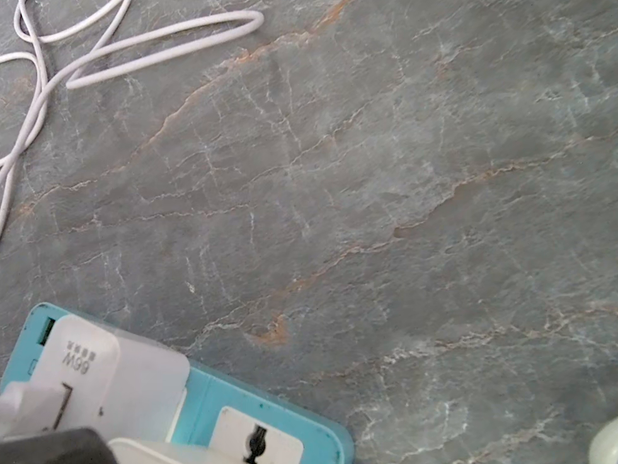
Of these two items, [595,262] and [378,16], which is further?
[378,16]

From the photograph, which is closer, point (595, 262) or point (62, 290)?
point (595, 262)

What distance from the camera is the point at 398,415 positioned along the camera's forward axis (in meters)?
0.172

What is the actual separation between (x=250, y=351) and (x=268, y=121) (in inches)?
4.41

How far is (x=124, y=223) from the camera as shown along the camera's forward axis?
226 millimetres

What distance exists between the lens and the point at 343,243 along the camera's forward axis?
200 millimetres

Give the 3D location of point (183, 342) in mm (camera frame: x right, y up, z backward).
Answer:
(-62, -50, -196)

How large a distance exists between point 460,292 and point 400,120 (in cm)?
8.0

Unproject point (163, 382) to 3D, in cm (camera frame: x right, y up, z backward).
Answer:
(-5.2, -5.0, -14.0)

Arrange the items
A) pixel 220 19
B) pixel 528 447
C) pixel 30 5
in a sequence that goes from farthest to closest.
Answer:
pixel 30 5, pixel 220 19, pixel 528 447

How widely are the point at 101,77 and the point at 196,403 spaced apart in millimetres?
211

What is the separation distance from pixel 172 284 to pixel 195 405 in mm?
76

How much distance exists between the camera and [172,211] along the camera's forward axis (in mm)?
223

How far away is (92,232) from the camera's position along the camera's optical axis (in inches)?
8.96

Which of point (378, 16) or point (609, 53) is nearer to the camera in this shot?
point (609, 53)

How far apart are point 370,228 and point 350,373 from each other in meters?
0.060

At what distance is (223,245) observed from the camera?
210mm

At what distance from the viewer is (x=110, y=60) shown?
0.270 metres

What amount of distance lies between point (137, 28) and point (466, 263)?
0.239 meters

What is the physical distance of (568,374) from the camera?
0.170 m

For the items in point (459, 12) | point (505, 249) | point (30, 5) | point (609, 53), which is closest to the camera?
point (505, 249)

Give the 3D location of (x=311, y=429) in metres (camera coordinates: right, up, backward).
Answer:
(0.000, -0.063, -0.142)

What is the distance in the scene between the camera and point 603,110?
0.660 feet
